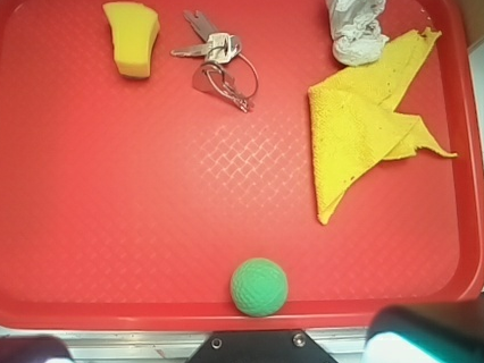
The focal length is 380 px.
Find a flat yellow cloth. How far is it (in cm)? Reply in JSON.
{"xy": [366, 129], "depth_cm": 28.6}
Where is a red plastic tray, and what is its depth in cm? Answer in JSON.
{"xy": [7, 136], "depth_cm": 29.7}
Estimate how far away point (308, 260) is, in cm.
29.3
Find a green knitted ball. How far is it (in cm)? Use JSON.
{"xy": [259, 285], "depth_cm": 25.4}
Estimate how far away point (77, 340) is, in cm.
28.5
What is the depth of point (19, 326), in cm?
26.6
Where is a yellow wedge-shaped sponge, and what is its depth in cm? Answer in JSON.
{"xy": [133, 38], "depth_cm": 28.7}
